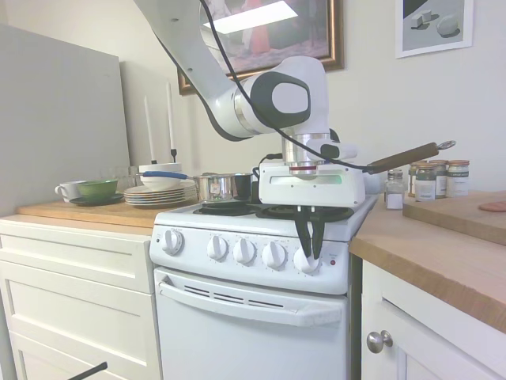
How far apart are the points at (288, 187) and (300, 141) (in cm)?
9.4
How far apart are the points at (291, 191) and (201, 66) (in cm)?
26.5
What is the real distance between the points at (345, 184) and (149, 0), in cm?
38.2
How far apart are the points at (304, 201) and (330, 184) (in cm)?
5.8
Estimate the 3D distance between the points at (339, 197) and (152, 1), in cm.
38.8
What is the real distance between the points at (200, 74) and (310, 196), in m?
0.278
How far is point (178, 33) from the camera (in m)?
0.454
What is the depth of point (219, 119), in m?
0.542
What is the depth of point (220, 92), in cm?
54.1
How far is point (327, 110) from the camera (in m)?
0.535
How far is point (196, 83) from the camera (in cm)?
52.3
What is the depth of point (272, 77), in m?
0.456
